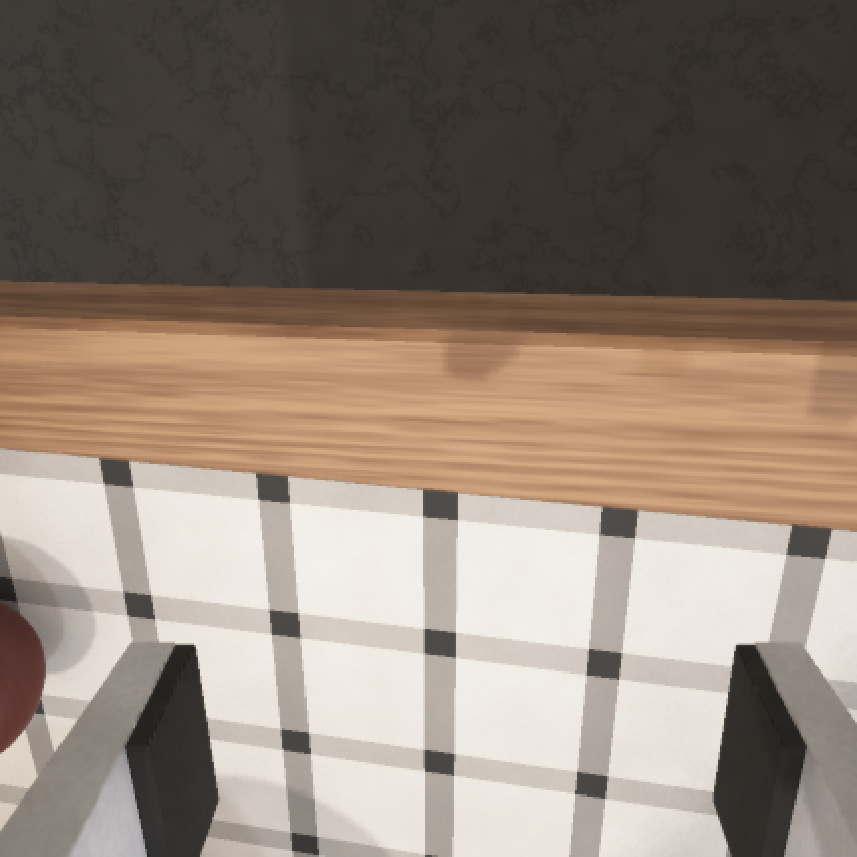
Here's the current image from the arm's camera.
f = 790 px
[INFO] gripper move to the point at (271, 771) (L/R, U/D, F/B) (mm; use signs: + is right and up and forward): (-50, -96, 81)
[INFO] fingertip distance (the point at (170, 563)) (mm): 112
